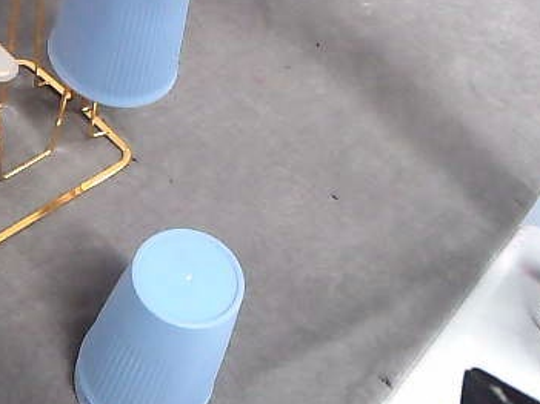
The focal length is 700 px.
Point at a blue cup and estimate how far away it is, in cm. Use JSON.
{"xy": [153, 351], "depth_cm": 34.1}
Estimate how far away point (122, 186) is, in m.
0.524
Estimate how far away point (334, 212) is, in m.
0.565
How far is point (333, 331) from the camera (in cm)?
49.8
